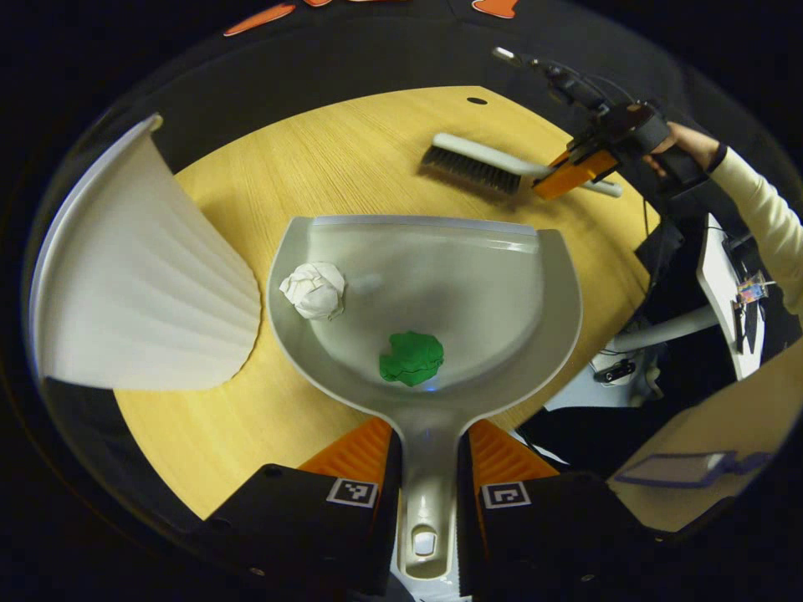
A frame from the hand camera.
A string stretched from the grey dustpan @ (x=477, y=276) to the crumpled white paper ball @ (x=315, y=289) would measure 10 centimeters.
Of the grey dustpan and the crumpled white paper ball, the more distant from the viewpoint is the grey dustpan.
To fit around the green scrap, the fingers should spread 4 centimeters.
